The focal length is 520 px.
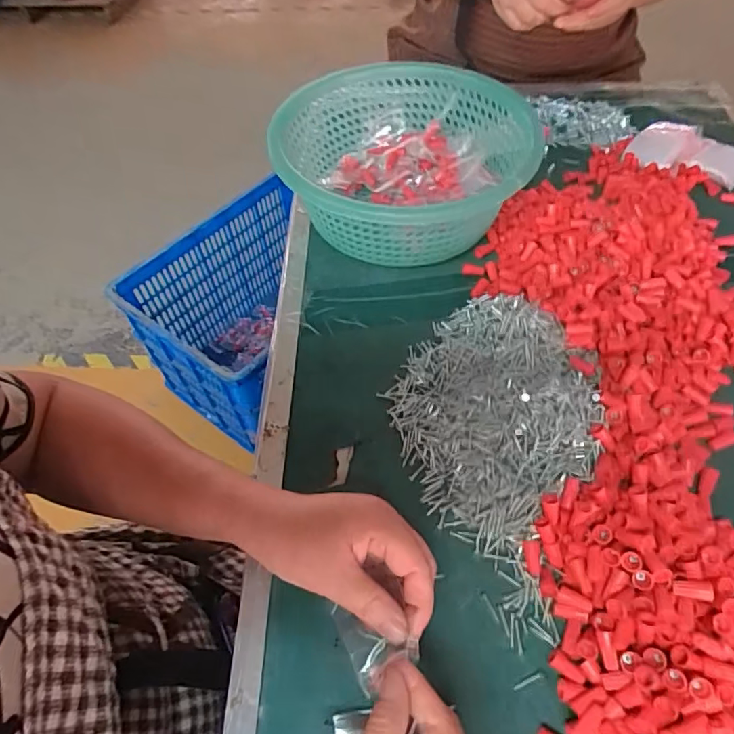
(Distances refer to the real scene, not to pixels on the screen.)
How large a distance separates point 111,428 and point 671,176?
665 mm

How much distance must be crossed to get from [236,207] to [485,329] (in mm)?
1056

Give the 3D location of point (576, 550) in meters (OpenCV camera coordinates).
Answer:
(0.144, 0.126, 0.354)

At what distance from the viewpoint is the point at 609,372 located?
43.3 centimetres

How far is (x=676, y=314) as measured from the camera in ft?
1.578

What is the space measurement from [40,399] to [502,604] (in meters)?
0.353

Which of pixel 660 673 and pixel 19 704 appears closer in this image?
pixel 19 704

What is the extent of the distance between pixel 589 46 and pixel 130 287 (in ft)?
3.490

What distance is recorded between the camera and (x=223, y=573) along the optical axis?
1.572 ft

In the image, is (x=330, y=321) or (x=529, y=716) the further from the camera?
(x=330, y=321)

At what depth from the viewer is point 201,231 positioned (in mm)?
1306

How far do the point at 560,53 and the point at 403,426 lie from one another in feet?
2.545

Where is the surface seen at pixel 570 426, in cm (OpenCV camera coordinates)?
(15.6, 4.6, 39.5)

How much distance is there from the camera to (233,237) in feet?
4.686

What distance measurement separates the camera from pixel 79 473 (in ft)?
1.147

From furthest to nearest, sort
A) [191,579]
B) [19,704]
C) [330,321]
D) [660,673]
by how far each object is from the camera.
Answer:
1. [330,321]
2. [191,579]
3. [660,673]
4. [19,704]

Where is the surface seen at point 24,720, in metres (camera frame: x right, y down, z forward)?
(-0.142, 0.147, 0.214)

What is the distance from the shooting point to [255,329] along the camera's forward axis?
1.568 metres

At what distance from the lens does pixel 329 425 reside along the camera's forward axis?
1.463 feet

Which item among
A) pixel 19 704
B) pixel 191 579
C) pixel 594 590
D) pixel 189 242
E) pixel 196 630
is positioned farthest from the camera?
pixel 189 242

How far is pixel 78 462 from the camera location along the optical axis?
351 millimetres

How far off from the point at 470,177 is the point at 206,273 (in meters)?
0.995

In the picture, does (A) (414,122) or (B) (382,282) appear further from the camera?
(A) (414,122)
